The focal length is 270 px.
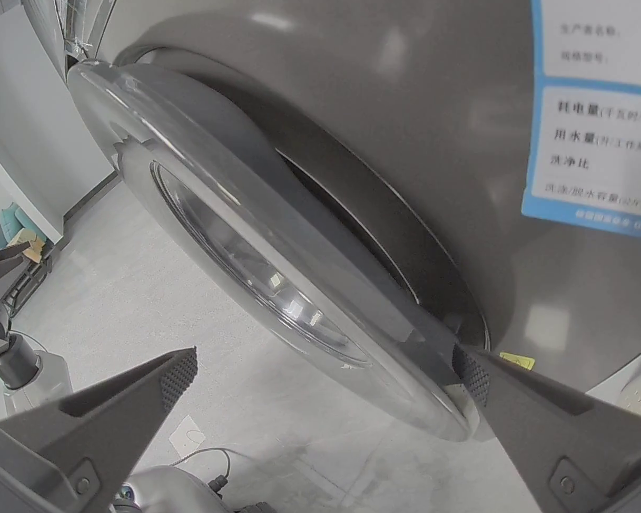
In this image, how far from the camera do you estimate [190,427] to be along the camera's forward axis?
0.675 m

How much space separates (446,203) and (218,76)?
0.312ft

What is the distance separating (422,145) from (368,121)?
0.65 inches

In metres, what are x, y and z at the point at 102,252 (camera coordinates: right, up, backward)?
(-1.515, -0.020, -1.609)

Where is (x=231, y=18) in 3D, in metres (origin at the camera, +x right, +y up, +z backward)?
(-0.028, 0.071, -0.062)

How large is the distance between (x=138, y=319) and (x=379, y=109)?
1300mm

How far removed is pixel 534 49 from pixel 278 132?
3.32 inches

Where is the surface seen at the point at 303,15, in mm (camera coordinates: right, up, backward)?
(-4, 58, -51)

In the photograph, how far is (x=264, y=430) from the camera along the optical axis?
2.041 ft

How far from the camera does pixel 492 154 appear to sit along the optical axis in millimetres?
55

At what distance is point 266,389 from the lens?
0.693 metres

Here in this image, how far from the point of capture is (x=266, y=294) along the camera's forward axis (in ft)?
1.404

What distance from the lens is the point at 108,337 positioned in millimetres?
1034

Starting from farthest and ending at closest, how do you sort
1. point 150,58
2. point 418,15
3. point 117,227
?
1. point 117,227
2. point 150,58
3. point 418,15

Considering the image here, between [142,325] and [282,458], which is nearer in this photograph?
[282,458]

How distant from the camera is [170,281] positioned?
1143 mm

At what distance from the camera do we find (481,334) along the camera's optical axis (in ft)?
0.398

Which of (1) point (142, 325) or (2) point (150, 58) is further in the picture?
(1) point (142, 325)

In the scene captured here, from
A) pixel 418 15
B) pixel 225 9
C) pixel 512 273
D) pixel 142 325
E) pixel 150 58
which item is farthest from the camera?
pixel 142 325

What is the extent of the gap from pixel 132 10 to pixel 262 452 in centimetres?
77.4

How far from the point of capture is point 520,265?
75mm

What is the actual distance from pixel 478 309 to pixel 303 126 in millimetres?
100
